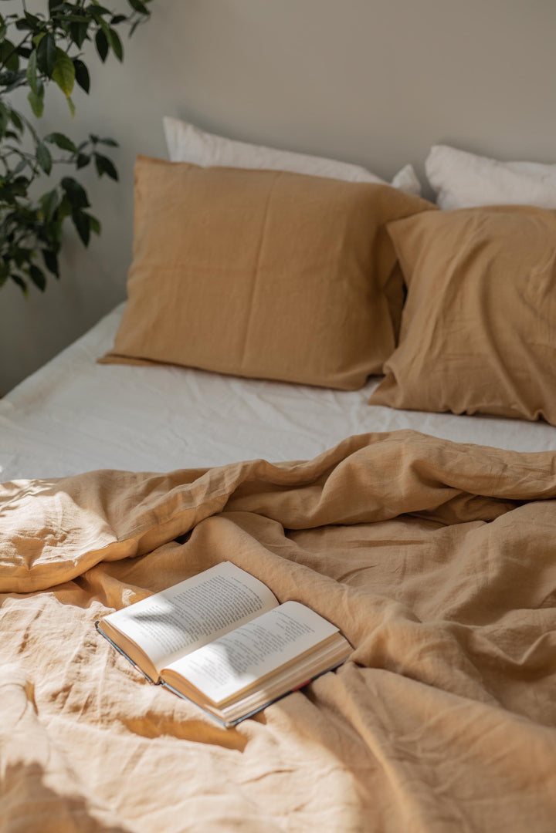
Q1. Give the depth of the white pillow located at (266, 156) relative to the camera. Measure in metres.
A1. The distance from the camera to the white pillow located at (266, 156) is 2.685 metres.

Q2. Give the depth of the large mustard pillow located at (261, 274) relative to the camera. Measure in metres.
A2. The distance from the camera to the large mustard pillow located at (261, 274) is 2.440 metres.

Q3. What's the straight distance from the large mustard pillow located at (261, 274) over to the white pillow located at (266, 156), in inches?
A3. A string stretched from the large mustard pillow located at (261, 274) to the white pillow located at (266, 156) would measure 15.2 inches.

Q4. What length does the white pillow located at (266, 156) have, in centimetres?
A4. The maximum extent of the white pillow located at (266, 156) is roughly 58.7 centimetres.

